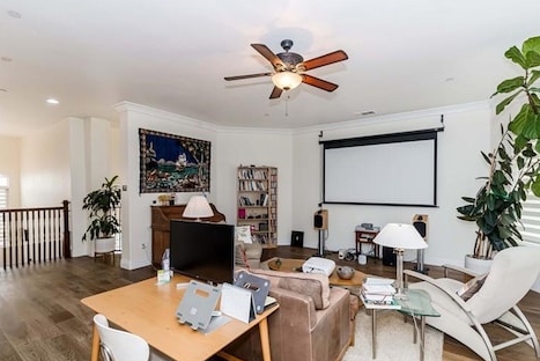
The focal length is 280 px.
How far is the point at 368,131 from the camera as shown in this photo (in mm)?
5649

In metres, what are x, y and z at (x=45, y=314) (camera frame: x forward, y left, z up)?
(3.04, 2.50, -1.49)

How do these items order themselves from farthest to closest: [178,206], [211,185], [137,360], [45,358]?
[211,185]
[178,206]
[45,358]
[137,360]

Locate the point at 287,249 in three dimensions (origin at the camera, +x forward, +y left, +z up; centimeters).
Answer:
(617, -39, -156)

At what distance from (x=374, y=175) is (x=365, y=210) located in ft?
2.37

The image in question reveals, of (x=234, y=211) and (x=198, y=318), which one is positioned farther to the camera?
(x=234, y=211)

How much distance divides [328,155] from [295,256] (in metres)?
2.27

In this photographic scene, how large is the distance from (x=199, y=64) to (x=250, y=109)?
6.24 feet

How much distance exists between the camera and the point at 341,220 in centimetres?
592

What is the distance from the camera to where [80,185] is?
572 centimetres

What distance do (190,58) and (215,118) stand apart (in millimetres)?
2600

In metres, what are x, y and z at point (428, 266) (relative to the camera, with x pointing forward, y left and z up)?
(4.83, -2.80, -1.54)

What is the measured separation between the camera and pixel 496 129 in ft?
14.5

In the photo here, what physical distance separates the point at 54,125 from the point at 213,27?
221 inches

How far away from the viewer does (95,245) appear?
5.36 m

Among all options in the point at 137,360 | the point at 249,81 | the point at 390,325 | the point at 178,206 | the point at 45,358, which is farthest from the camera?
the point at 178,206

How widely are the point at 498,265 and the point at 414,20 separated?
6.88 ft

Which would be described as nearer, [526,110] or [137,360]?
[137,360]

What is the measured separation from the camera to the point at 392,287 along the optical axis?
2.40 m

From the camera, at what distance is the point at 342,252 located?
4940mm

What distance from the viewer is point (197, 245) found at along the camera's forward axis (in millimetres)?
1928

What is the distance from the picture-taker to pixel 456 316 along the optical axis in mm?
2352

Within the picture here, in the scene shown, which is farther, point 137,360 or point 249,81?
point 249,81
